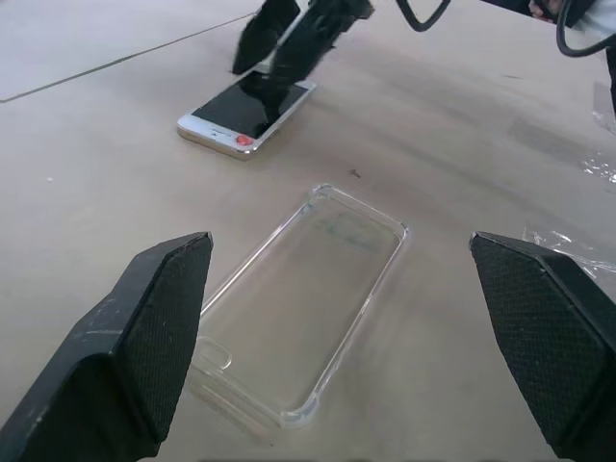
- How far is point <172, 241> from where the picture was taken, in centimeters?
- Depth: 9 cm.
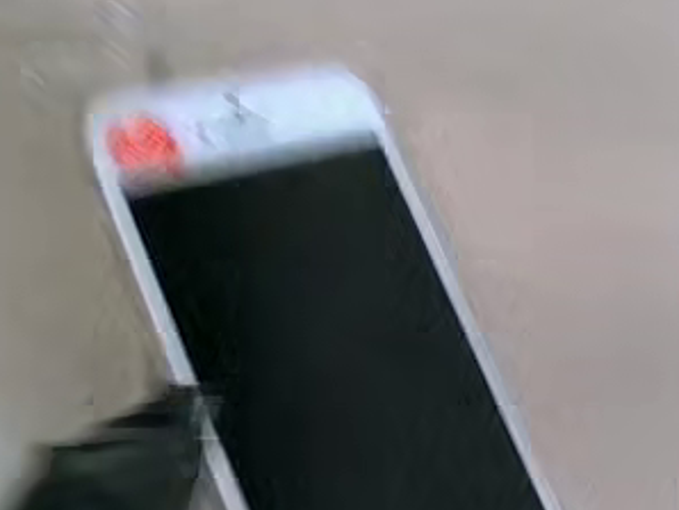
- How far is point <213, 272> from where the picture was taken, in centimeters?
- Depth: 15 cm.
